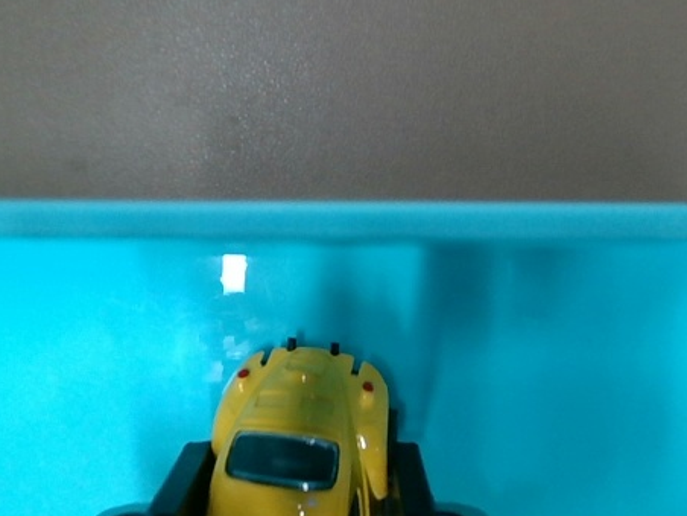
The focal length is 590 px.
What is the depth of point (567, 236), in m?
0.166
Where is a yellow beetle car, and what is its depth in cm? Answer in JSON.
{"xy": [295, 475], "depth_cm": 12.6}
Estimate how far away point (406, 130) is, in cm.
16.5
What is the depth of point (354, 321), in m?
0.168
